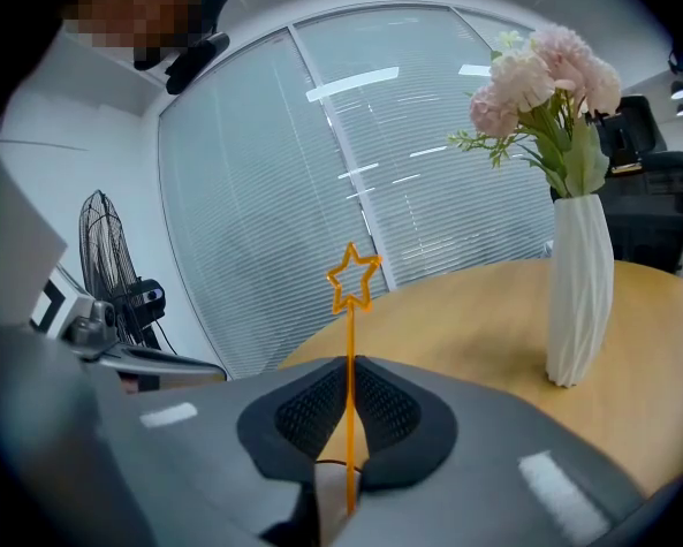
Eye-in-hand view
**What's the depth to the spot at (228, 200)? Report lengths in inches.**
28.7 in.

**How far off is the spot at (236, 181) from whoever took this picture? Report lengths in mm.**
704 mm.

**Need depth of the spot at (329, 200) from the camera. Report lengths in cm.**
66.9 cm.

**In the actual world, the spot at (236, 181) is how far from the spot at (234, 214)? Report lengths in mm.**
160 mm.

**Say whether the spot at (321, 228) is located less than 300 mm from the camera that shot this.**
No.

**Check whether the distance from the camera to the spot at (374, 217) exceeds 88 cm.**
No.

